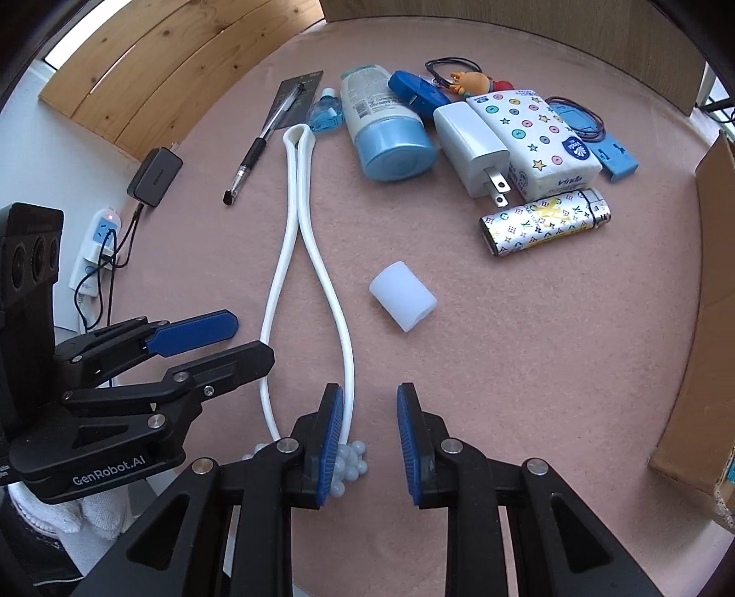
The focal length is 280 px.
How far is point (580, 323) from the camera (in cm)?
11.2
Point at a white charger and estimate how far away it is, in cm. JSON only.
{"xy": [471, 140], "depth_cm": 11.0}
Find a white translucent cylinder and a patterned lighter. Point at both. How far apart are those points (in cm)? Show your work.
White translucent cylinder: at (403, 296), depth ≈ 12.8 cm
Patterned lighter: at (547, 221), depth ≈ 11.5 cm
Difference in the image plane ≈ 8.3 cm
Depth difference = 12.8 - 11.5 = 1.3 cm
Total distance = √(difference in the image plane² + depth difference²) = √(8.3² + 1.3²) = 8.4 cm
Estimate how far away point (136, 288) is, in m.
0.22
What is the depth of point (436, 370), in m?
0.13
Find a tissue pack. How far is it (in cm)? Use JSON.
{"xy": [533, 129], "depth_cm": 10.8}
